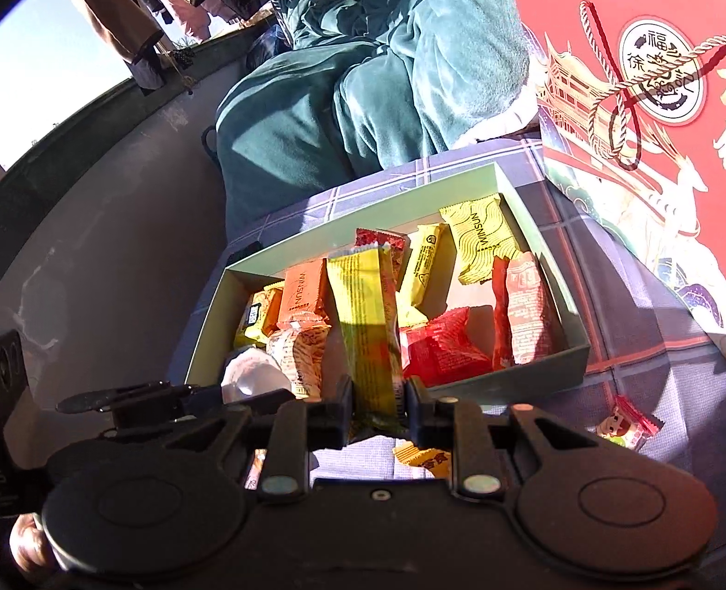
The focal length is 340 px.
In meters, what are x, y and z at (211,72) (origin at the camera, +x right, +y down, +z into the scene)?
(-0.752, -1.084, 1.309)

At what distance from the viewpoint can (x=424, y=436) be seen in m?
0.090

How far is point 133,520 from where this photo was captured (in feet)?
0.127

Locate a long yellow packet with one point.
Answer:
(365, 319)

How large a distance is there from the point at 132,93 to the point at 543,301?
1381 millimetres

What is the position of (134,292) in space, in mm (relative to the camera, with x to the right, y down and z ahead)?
(-739, -9, 940)

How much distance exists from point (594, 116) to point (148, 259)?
47.98 inches

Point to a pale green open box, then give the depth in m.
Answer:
(542, 379), 0.206 m

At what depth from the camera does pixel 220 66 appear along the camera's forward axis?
1.364 m

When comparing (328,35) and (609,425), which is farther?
(328,35)

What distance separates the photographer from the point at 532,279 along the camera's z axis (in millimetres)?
266

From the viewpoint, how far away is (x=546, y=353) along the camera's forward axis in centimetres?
23.0

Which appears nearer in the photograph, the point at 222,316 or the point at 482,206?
the point at 482,206

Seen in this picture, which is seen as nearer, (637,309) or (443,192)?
(637,309)

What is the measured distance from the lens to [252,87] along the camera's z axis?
66.0cm

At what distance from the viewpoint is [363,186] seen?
0.534 metres

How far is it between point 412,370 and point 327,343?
0.415 ft

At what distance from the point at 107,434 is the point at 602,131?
400mm

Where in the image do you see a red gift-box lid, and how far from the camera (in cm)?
(643, 111), 15.7 cm

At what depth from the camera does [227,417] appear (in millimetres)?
87
